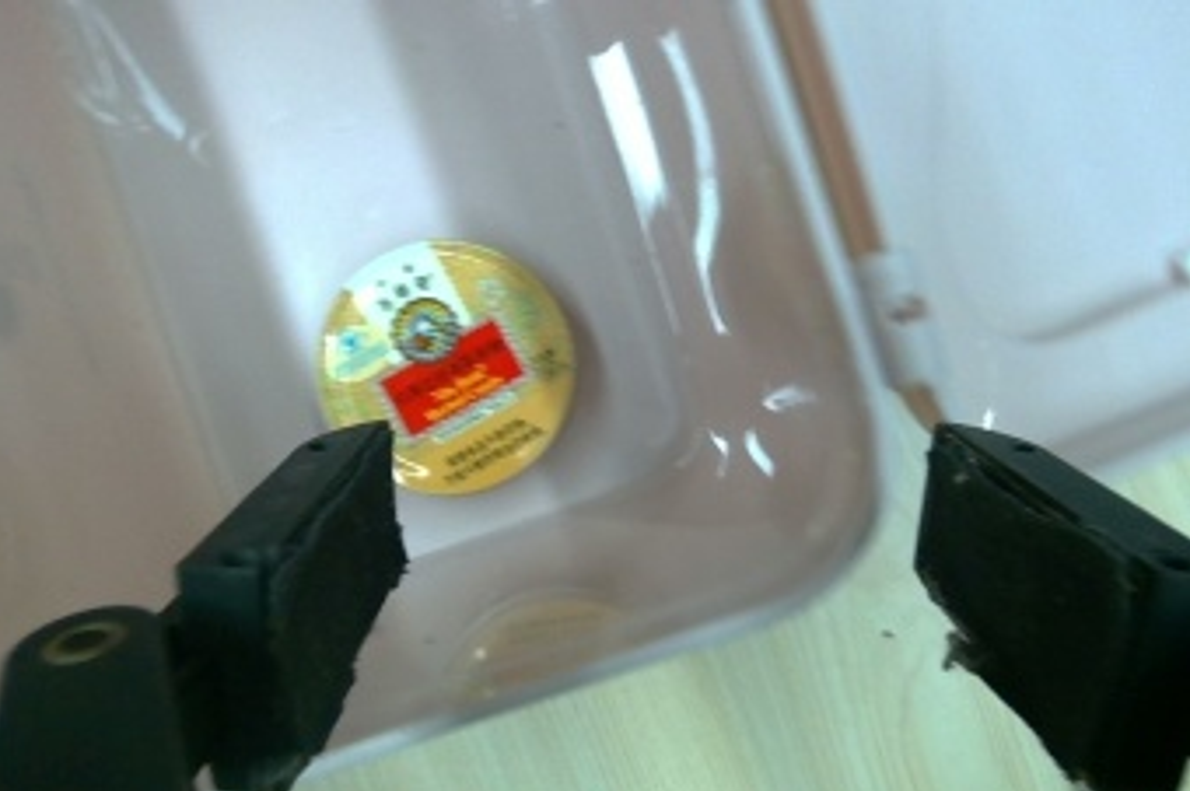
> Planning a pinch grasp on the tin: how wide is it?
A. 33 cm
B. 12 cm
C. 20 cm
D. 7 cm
D. 7 cm
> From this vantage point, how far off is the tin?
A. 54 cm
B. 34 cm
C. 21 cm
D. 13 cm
C. 21 cm
